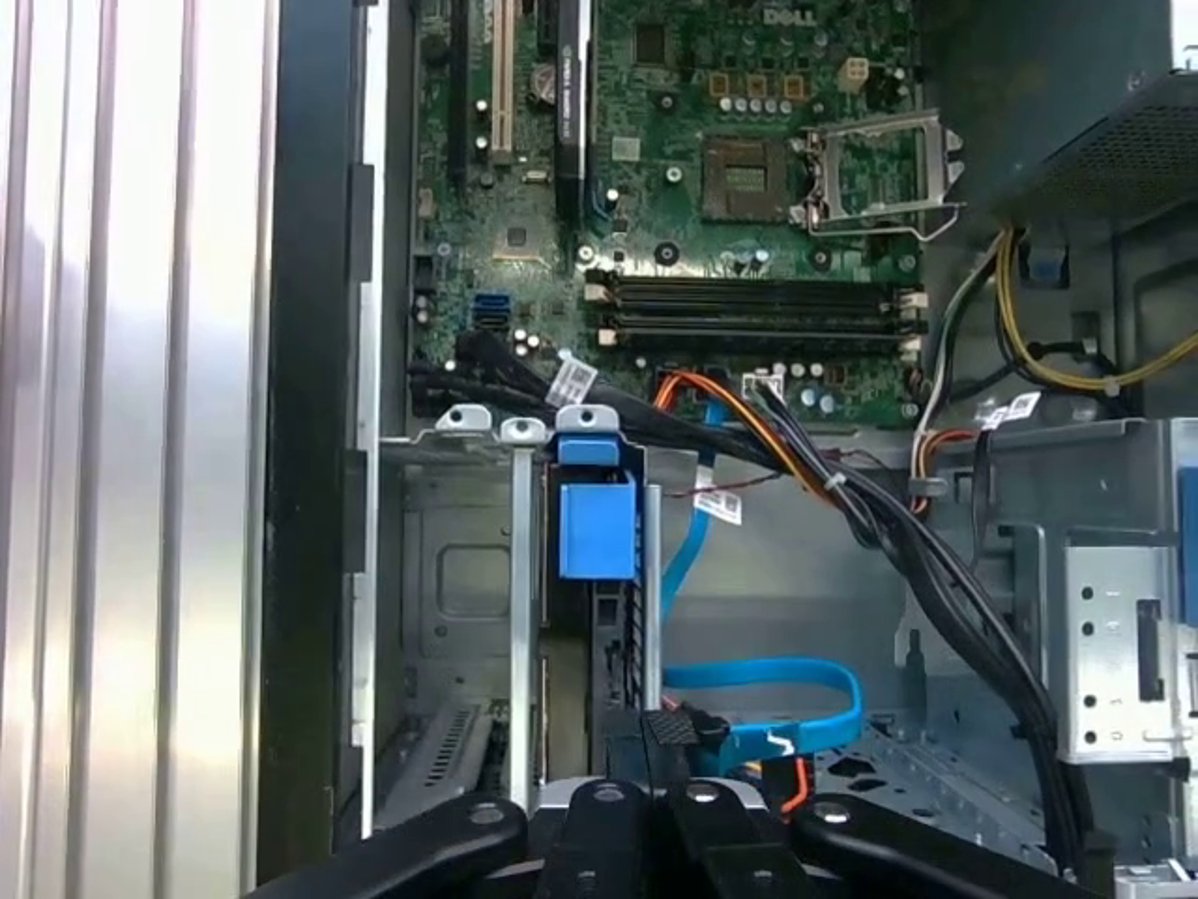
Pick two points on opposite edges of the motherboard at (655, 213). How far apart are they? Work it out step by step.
Actual size ≈ 22.5 cm
Edges: (416, 213), (903, 213)
Apparent size = 903 − 416 = 487 px
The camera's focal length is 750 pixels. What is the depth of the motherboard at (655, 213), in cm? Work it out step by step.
Distance = focal length × actual size ÷ apparent size = 750 × 22.5 ÷ 487 = 34.7 cm
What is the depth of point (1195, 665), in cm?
21.0
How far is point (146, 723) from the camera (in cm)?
34.6
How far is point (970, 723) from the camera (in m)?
0.32
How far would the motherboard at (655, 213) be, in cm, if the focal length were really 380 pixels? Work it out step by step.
Distance = focal length × actual size ÷ apparent size = 380 × 22.5 ÷ 487 = 17.6 cm
